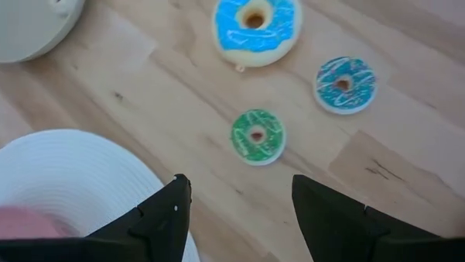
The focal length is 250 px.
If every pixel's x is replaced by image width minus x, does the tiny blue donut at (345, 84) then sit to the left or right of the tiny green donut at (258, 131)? Left.
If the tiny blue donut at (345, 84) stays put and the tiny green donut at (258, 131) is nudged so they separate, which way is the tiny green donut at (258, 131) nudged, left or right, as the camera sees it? Left.
